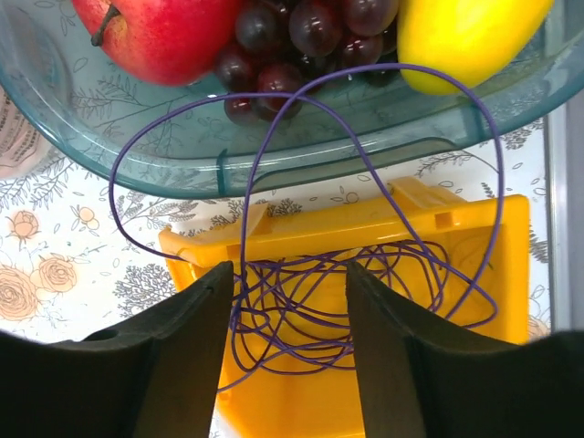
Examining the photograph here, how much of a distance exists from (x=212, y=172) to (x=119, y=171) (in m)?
0.038

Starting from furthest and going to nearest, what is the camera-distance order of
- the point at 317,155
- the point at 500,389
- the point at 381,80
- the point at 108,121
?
the point at 108,121
the point at 381,80
the point at 317,155
the point at 500,389

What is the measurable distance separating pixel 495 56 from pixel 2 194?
0.948 feet

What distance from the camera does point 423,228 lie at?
148 millimetres

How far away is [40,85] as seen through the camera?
0.136 metres

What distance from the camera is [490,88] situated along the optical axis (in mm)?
134

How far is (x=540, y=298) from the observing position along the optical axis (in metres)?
0.242

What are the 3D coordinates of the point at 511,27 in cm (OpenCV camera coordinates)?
(7.5, -6.7, 12.1)

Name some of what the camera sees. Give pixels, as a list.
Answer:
- purple cable (336, 315)

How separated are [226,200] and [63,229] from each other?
0.376ft

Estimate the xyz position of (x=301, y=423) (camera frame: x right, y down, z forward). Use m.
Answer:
(0.005, 0.108, 0.191)

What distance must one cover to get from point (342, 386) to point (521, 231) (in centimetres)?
13.2

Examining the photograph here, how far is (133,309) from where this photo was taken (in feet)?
0.837

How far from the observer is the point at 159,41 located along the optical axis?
0.463ft

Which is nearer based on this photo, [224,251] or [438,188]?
[224,251]

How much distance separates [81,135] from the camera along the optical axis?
139mm

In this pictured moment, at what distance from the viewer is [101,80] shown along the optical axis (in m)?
0.213

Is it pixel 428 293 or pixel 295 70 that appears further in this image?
pixel 428 293
